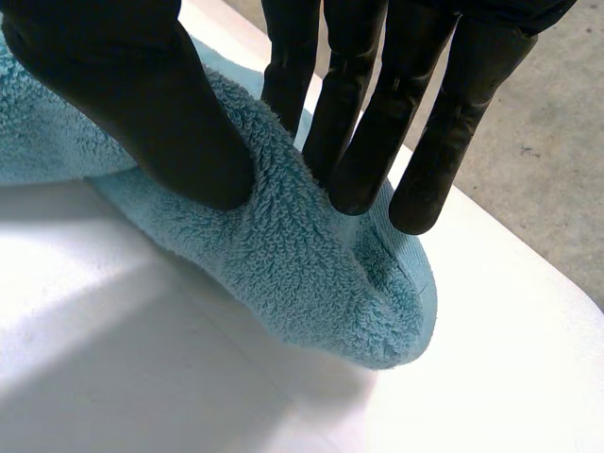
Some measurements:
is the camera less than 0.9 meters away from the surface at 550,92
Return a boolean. true
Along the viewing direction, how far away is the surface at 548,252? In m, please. Around 0.585 meters.
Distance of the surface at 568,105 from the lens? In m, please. About 0.518 meters from the camera.
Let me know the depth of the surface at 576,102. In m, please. I'd estimate 0.513 meters.
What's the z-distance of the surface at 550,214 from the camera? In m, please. That's 0.568 meters.
